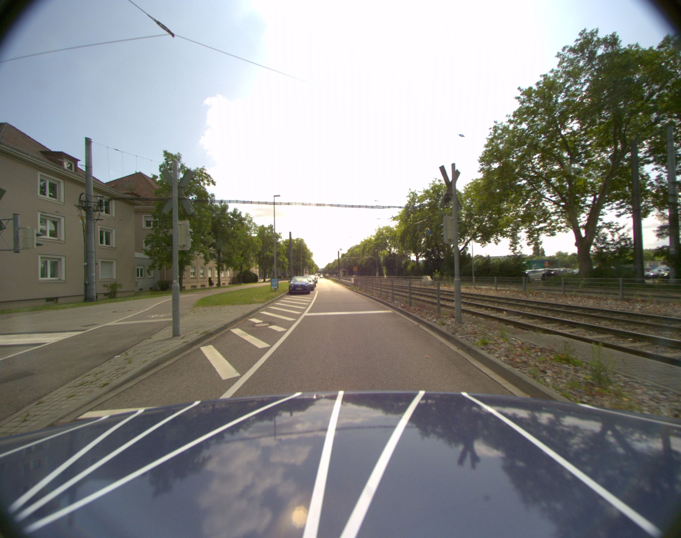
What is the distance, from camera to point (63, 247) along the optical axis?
722 inches

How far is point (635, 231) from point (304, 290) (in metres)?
25.9

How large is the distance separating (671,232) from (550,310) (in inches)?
559

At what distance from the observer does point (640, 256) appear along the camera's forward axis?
18.2m

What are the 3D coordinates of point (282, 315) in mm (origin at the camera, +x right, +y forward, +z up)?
(-2522, 10144, -1874)

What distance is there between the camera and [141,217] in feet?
113

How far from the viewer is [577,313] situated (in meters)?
9.88

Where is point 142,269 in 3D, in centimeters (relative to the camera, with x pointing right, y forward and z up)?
(-2616, 3131, 23)

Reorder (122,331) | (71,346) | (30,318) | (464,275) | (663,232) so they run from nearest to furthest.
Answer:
(71,346) < (122,331) < (30,318) < (663,232) < (464,275)

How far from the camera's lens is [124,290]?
24.0m

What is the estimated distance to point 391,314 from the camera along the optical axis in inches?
403

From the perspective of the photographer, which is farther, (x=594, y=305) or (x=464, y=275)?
(x=464, y=275)

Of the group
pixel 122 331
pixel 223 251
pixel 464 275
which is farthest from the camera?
pixel 464 275

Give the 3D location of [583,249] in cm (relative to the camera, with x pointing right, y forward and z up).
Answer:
(2179, 2155, 199)

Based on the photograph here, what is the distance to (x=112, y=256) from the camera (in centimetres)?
2262

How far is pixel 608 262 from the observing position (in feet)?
64.4

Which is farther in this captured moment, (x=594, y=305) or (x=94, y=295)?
(x=94, y=295)

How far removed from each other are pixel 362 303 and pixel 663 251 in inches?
855

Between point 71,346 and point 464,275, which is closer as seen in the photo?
point 71,346

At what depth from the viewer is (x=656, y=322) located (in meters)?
7.94

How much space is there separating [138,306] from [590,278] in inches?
1352

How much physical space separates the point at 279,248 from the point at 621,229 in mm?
60450

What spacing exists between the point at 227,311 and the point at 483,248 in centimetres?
3652
